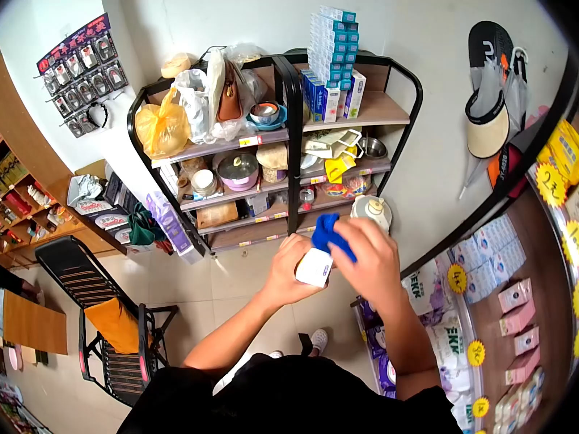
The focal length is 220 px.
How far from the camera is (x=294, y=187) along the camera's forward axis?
1256mm

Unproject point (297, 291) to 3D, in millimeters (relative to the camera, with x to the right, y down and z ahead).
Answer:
(14, 117, 337)

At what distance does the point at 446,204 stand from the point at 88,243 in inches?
126.00

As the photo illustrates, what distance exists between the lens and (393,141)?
122.8cm

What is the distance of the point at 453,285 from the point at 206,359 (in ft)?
2.351

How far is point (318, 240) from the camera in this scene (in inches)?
12.25

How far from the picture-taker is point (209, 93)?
2.406 ft

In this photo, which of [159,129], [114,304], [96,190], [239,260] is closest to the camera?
[159,129]

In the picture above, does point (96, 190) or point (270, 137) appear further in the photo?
point (96, 190)

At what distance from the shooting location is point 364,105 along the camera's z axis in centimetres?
112.1

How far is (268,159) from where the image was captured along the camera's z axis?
106.7 cm

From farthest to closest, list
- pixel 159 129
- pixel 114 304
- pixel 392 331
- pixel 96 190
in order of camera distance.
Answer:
pixel 96 190, pixel 114 304, pixel 159 129, pixel 392 331

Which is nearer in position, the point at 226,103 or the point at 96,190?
the point at 226,103

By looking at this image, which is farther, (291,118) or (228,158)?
(228,158)

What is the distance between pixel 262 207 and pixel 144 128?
872mm

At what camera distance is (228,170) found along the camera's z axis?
1152 mm

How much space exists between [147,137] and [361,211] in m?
1.230

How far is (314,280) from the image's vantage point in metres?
0.316

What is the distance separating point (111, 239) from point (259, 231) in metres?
1.315

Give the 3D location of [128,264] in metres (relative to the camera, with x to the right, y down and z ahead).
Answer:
(-1.523, 0.461, 1.668)

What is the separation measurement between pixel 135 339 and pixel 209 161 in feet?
3.905

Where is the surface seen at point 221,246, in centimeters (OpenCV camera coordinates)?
(-54.9, 24.6, 173.8)

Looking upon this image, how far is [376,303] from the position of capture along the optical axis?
0.279 m
